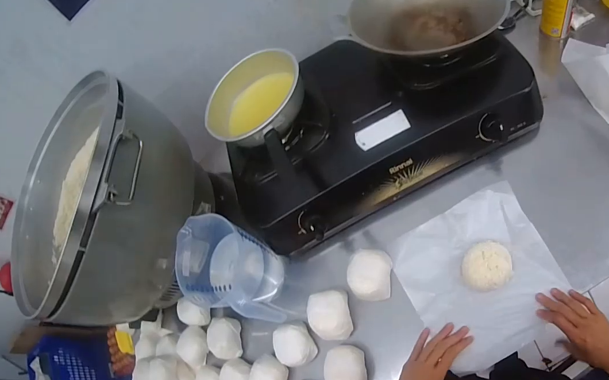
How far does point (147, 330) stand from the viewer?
2.614ft

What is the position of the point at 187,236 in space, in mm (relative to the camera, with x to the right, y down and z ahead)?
(-217, 74, 612)

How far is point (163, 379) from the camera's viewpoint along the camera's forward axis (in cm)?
64.8

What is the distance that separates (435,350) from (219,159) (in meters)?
0.69

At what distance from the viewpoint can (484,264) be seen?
1.575 ft

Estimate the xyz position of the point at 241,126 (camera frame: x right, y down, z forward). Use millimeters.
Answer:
(-130, -126, 691)

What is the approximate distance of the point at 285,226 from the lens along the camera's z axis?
616mm

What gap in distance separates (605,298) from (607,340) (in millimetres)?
959

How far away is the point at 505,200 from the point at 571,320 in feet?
0.74

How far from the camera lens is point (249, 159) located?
2.145 ft

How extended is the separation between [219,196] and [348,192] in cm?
38.7

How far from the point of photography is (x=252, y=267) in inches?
23.91

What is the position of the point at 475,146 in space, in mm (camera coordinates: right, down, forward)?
(284, -81, 546)

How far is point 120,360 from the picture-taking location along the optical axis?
1.60 metres

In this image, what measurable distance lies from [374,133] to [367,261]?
8.35 inches

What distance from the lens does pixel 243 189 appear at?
65.3 centimetres

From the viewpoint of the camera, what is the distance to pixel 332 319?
1.820 ft
